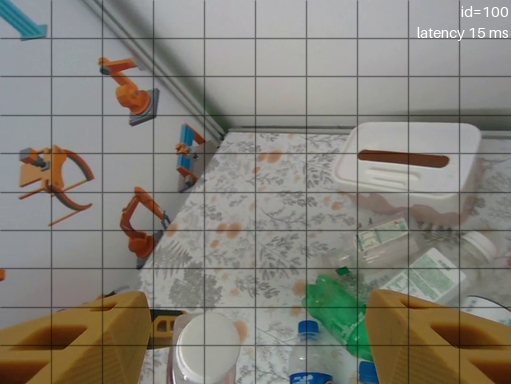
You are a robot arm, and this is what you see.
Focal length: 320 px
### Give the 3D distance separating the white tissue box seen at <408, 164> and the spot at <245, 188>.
Roughly 39.4 cm

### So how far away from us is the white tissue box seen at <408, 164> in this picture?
Roughly 44.9 cm

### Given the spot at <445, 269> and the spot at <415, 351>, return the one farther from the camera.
The spot at <445, 269>

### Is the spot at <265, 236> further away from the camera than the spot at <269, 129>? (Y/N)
N

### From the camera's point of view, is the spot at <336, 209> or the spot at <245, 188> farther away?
The spot at <245, 188>

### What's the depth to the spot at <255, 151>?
Roughly 81.5 cm

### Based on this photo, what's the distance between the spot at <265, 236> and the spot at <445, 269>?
Roughly 33.2 cm

